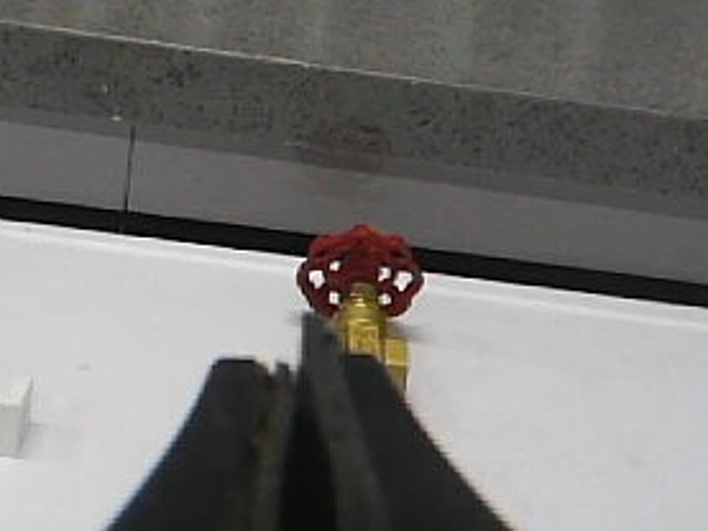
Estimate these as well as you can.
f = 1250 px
If you measured straight from point (x=596, y=85) to point (x=192, y=151) with a ruler, what would you get in meters? Format: JSON Answer: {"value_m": 0.189}
What's the z-distance of point (x=609, y=422) from the camera in meters? Format: JSON Answer: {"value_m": 0.511}
camera to point (x=553, y=197) distance pls
Report lengths in meters. Format: JSON Answer: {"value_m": 0.591}
